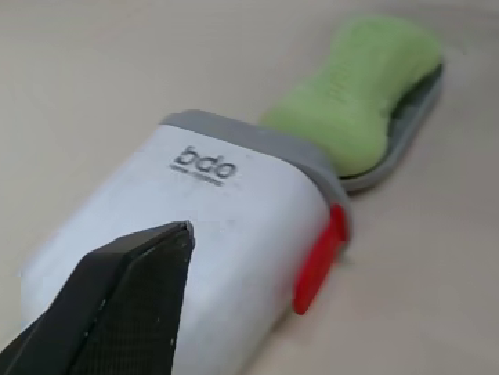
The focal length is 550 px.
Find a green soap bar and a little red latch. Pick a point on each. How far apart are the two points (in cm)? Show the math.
Green soap bar: pixel (380, 57), depth ≈ 21.1 cm
Little red latch: pixel (332, 238), depth ≈ 16.0 cm
Difference in the image plane ≈ 7.0 cm
Depth difference = 21.1 − 16.0 = 5.1 cm
Total distance = √(difference in the image plane² + depth difference²) = √(7.0² + 5.1²) = 8.7 cm
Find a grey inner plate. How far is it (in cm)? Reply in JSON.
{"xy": [411, 112], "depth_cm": 21.9}
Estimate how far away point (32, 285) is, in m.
0.14
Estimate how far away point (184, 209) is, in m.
0.15
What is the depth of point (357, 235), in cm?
18.8
